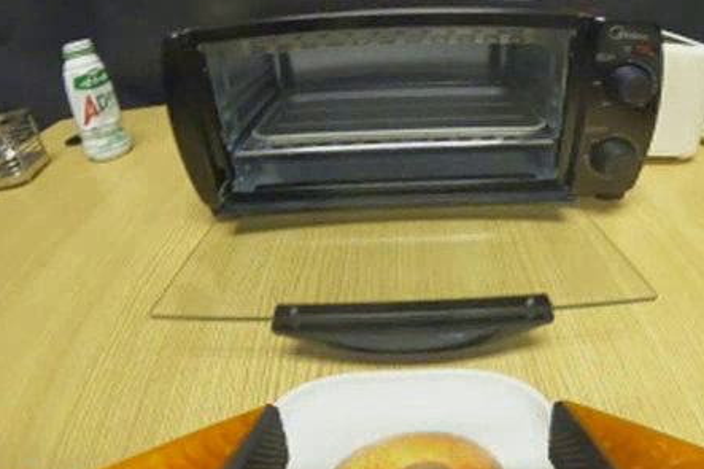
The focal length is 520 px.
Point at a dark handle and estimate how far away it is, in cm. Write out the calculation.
Location: (412, 320)
Edges: (276, 333), (552, 322)
Size in pixels = sqrt((552 - 276)**2 + (333 - 322)**2) = 276 px
Physical size ~ 14.3 cm
Depth = focal length * physical size / size in pixels = 520 * 14.3 / 276 = 26.9 cm
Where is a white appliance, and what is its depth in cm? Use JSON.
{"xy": [684, 96], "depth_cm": 46.0}
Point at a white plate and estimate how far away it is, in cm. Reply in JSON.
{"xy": [353, 423], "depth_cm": 24.5}
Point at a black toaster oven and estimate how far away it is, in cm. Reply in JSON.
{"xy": [402, 108], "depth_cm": 46.8}
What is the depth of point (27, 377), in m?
0.26
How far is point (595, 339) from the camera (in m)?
0.29
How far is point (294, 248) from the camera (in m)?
0.38
